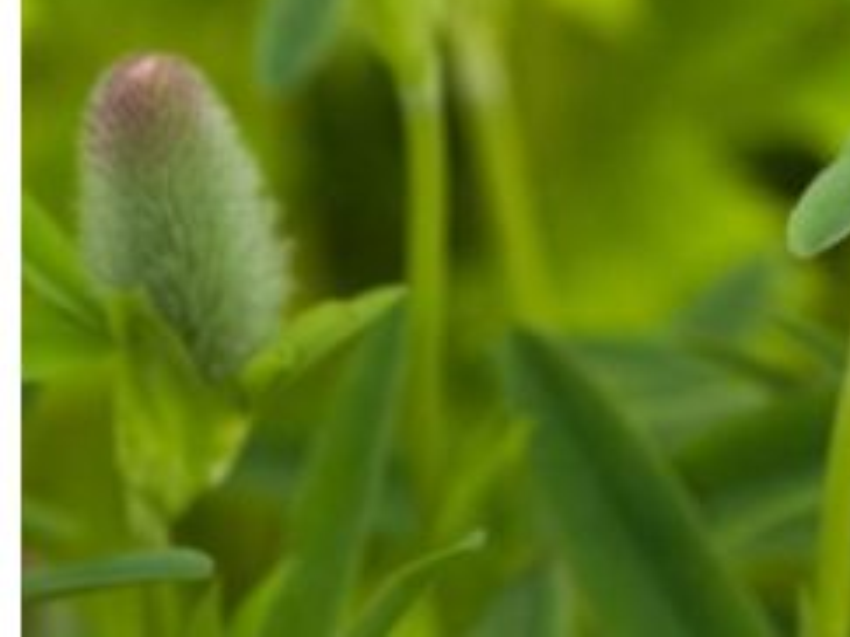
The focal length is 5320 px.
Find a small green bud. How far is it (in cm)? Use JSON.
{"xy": [180, 211], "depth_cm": 40.7}
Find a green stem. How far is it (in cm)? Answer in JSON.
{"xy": [425, 267], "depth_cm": 44.0}
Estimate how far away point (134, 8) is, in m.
0.666
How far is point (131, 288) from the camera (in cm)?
41.2
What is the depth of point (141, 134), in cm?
40.3
